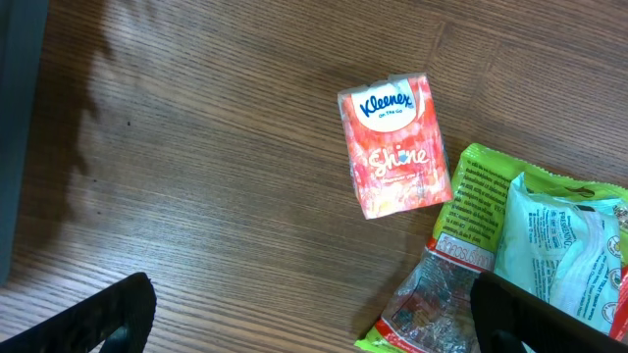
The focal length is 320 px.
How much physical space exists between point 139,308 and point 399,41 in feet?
0.62

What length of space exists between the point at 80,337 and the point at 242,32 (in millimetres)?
175

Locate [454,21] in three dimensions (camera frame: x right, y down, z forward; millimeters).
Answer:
(86, -96, 194)

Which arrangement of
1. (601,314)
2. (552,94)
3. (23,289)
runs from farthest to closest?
(23,289)
(552,94)
(601,314)

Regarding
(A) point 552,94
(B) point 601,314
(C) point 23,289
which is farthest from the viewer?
(C) point 23,289

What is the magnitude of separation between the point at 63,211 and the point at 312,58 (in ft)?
0.64

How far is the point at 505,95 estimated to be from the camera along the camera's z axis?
205 mm

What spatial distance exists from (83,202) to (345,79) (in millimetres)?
193

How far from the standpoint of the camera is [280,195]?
0.706 feet

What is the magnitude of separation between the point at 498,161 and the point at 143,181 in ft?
0.76

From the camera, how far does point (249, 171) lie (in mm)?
211

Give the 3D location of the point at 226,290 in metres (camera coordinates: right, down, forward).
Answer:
(-0.065, 0.082, 0.231)

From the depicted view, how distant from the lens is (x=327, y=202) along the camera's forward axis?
21.7cm

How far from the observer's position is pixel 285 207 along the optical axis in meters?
0.22

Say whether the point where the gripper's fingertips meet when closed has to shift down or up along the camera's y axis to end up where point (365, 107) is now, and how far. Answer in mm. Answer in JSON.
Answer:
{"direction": "up", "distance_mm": 72}

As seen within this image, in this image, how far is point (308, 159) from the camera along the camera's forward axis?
0.21 m

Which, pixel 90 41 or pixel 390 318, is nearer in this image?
pixel 90 41

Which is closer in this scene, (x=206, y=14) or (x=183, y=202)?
(x=206, y=14)

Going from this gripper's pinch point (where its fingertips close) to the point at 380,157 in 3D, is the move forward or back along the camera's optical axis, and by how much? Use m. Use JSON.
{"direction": "forward", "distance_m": 0.083}

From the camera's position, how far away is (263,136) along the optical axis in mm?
206

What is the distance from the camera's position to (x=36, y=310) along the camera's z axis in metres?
0.23

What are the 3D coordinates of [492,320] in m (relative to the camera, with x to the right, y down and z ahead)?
(0.047, 0.038, 0.084)

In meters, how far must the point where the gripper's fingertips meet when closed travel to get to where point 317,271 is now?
0.14

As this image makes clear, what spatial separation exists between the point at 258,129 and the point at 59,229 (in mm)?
155

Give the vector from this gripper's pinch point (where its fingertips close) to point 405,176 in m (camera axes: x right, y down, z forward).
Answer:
(0.052, -0.035, 0.085)

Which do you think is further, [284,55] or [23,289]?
[23,289]

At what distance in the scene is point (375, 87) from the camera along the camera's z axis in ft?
0.56
